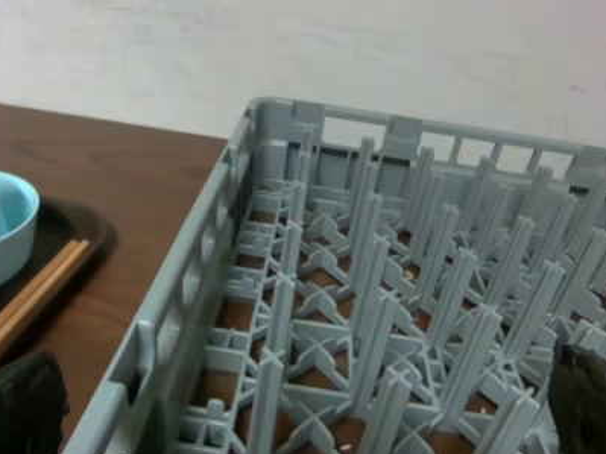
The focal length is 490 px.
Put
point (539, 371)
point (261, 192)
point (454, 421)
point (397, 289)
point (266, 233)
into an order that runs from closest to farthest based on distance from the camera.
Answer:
point (454, 421)
point (539, 371)
point (397, 289)
point (266, 233)
point (261, 192)

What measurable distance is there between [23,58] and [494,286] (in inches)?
23.21

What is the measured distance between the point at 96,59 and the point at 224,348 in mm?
440

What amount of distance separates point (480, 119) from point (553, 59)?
3.76 inches

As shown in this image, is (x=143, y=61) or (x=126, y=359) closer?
(x=126, y=359)

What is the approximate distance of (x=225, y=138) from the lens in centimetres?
61.8

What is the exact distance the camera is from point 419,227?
1.472ft

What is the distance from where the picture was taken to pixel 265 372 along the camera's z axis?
218 mm

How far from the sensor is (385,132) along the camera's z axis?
473 millimetres

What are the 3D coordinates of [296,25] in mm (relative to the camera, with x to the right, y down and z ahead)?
(-7, -225, 539)

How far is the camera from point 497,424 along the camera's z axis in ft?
0.790

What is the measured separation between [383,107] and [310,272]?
270mm

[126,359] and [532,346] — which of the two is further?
[532,346]

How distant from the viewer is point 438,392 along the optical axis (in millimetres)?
302

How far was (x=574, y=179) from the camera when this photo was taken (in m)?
0.482

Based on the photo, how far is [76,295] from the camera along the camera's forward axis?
35.0cm

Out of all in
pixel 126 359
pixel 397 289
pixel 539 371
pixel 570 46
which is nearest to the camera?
pixel 126 359

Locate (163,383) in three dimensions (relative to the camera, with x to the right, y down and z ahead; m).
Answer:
(-0.064, 0.071, 0.226)

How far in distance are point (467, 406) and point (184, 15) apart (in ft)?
1.591

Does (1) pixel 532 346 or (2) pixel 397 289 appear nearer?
(1) pixel 532 346

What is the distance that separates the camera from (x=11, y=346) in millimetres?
303

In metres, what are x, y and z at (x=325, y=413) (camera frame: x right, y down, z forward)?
(0.012, 0.101, 0.270)

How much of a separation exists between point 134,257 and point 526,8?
461 mm
